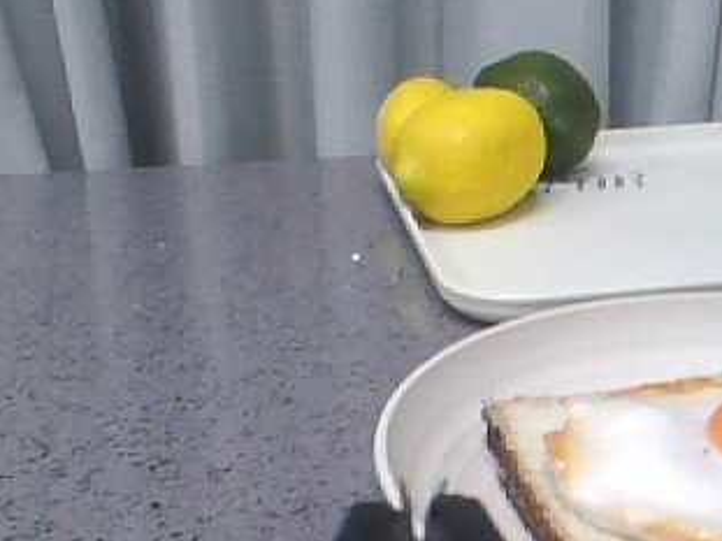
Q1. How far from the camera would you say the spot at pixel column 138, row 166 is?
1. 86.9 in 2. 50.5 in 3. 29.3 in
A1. 3

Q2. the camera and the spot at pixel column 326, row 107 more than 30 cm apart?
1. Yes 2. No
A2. 1

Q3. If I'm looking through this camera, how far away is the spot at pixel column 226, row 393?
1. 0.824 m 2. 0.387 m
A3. 2

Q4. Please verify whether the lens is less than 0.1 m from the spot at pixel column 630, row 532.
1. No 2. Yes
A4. 1

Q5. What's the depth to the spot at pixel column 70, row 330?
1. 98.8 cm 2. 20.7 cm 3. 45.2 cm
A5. 3

